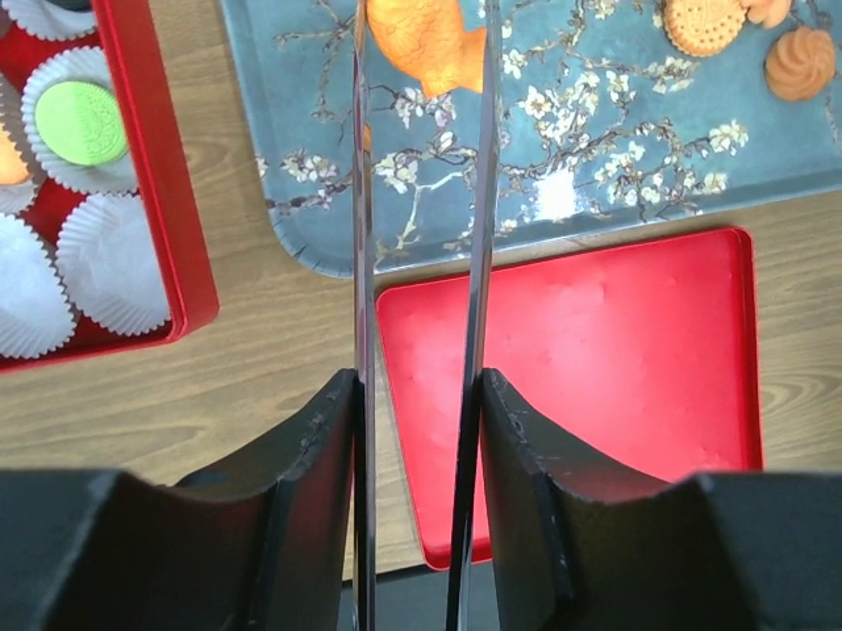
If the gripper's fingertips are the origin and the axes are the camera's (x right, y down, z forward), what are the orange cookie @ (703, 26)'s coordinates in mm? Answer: (165, -189, 149)
